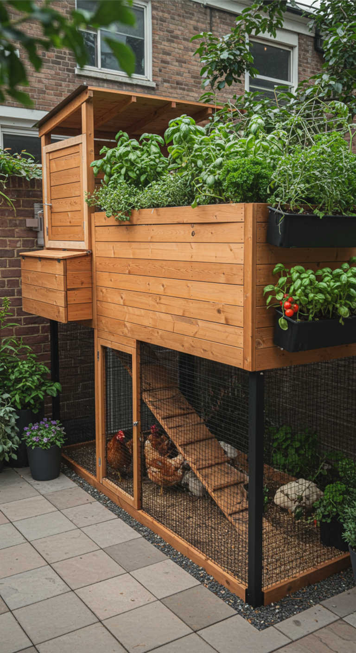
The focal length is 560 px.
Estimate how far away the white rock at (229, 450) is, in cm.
515.2
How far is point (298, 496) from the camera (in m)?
4.422
